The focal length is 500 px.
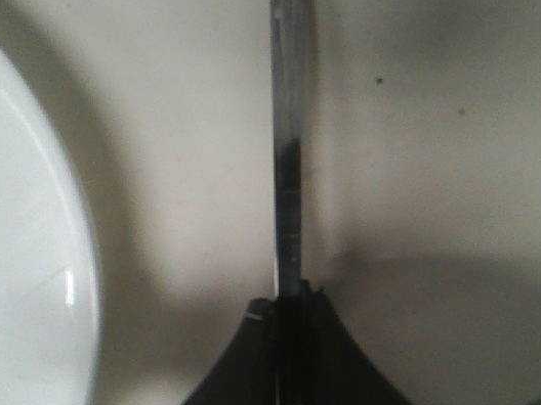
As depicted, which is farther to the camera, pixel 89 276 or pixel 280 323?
pixel 89 276

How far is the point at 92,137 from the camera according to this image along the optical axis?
13.5 cm

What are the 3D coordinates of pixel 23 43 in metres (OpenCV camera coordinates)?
(-0.065, -0.042, 0.136)

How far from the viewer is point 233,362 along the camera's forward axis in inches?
3.37

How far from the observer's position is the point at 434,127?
125 mm

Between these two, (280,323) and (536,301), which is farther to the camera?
(536,301)

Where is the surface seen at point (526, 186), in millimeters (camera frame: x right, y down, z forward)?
(63, -4, 124)

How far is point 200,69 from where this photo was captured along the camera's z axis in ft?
0.431

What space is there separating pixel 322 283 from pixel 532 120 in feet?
0.215

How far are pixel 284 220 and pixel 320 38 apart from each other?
0.155 feet

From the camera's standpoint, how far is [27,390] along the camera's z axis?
0.134 metres

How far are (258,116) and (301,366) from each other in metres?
0.067

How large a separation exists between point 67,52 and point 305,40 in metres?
0.063

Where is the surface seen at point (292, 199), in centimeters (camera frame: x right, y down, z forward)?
(0.6, -0.1, 12.9)

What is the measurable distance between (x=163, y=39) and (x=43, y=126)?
0.038m

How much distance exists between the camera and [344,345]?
91 mm

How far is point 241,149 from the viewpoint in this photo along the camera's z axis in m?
0.131

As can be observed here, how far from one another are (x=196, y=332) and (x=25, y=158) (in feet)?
0.199

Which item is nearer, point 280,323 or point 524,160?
point 280,323

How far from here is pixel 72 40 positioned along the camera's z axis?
135 millimetres

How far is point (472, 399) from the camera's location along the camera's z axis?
12.6cm
